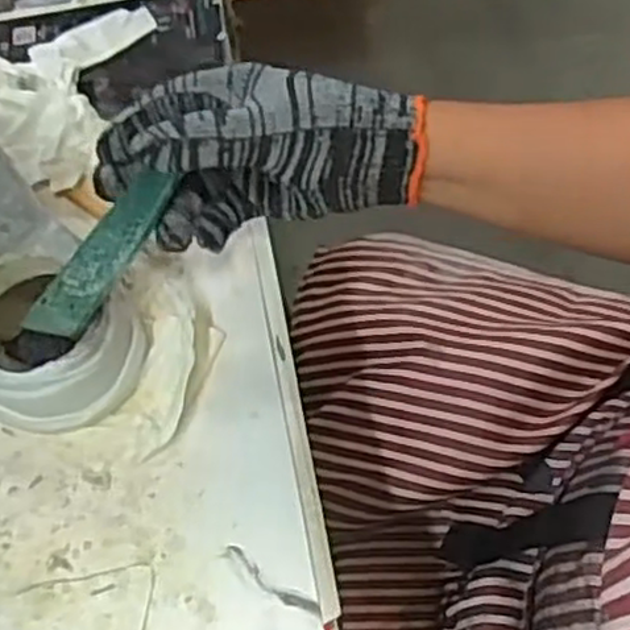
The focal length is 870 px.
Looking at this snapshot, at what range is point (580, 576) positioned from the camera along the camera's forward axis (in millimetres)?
418

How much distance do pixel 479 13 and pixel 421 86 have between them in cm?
20.3

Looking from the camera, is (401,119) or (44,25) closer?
(401,119)

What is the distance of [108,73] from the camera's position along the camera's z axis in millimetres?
581

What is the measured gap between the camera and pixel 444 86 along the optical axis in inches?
67.71

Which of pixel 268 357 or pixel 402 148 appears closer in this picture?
pixel 402 148

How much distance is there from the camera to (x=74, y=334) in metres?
0.427

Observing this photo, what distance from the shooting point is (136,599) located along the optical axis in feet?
1.328

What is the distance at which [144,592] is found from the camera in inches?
16.01

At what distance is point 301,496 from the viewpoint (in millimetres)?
418

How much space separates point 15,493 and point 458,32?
1.533 m

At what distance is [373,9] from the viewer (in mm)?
1742

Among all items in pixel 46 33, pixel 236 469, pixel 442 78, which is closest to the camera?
pixel 236 469

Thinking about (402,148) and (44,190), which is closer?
(402,148)

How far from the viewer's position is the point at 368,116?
0.401 metres

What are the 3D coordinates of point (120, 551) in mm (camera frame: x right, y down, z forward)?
(-90, 111, 417)

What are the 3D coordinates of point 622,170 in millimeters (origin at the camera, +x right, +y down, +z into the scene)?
(145, -68, 400)

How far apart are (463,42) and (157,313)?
1.423 meters

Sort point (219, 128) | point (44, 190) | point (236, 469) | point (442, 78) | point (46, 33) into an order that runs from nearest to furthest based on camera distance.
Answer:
point (219, 128)
point (236, 469)
point (44, 190)
point (46, 33)
point (442, 78)

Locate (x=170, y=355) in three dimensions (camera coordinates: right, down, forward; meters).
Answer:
(-0.074, 0.021, 0.461)

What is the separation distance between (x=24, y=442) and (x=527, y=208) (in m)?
0.277

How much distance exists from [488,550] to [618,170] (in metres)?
0.235

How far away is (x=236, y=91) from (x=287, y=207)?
6.5cm
